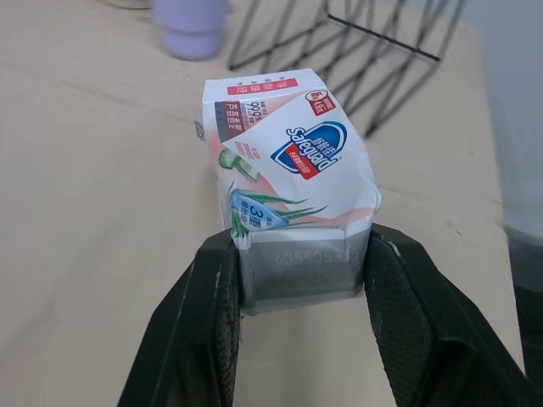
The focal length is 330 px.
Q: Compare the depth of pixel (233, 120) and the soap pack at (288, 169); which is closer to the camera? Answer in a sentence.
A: Between the soap pack at (288, 169) and pixel (233, 120), the nearer to the camera turns out to be the soap pack at (288, 169).
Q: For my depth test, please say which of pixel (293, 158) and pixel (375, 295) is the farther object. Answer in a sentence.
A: Comparing pixel (293, 158) with pixel (375, 295), the object at greater depth is pixel (293, 158).
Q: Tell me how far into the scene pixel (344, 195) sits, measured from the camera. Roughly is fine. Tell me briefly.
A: In camera coordinates, pixel (344, 195) has a depth of 10 cm.
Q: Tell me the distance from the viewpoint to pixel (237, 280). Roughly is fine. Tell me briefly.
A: In camera coordinates, pixel (237, 280) has a depth of 9 cm.
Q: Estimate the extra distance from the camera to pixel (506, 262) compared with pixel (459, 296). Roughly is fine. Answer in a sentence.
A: The front-to-back separation from pixel (459, 296) back to pixel (506, 262) is 17 cm.
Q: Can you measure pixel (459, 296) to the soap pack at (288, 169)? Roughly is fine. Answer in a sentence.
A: The estimated distance from the soap pack at (288, 169) to pixel (459, 296) is 7 cm.
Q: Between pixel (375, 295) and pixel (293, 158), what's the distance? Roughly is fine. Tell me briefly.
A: From pixel (375, 295) to pixel (293, 158) it is 6 cm.
